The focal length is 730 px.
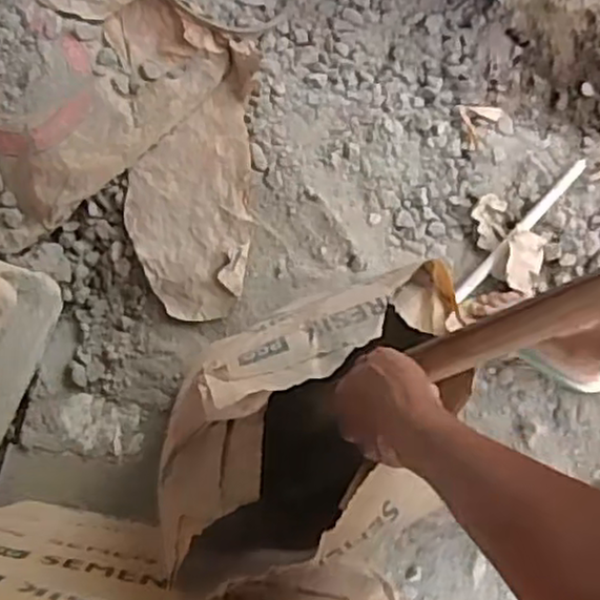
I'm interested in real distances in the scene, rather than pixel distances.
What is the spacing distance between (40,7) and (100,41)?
4.98 inches

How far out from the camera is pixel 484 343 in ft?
1.755

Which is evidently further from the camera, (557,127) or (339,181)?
(557,127)

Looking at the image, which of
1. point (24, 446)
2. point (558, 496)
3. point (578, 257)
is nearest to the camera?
point (558, 496)

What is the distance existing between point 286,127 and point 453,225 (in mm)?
344

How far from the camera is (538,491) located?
1.278 ft

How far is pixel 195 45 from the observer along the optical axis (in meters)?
1.251

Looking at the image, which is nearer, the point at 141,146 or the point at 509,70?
the point at 141,146

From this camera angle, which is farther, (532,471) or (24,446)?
(24,446)

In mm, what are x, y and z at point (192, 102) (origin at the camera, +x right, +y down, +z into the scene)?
(-185, -337, 1232)

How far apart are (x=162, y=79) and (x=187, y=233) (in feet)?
0.905

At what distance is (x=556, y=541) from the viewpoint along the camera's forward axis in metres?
0.357

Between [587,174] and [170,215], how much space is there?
2.435 feet

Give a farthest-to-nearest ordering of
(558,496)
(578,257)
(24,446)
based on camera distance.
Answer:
(578,257) > (24,446) > (558,496)

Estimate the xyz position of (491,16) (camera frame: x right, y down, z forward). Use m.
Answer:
(0.355, -0.536, 1.412)

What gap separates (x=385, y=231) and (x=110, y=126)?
50.4 centimetres

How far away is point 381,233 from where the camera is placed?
129.7 centimetres

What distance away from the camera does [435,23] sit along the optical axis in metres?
1.419

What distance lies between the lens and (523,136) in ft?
4.578

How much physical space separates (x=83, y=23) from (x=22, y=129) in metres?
0.217

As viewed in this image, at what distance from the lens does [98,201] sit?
1222mm

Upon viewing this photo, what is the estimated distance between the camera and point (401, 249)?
51.14 inches

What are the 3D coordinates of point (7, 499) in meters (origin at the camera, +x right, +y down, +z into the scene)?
(-0.477, 0.323, 1.162)
